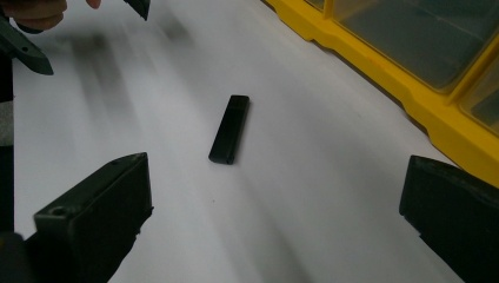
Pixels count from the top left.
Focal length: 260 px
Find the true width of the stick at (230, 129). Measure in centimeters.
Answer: 1.8 centimetres.
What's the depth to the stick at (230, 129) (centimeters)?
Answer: 19.6 centimetres.
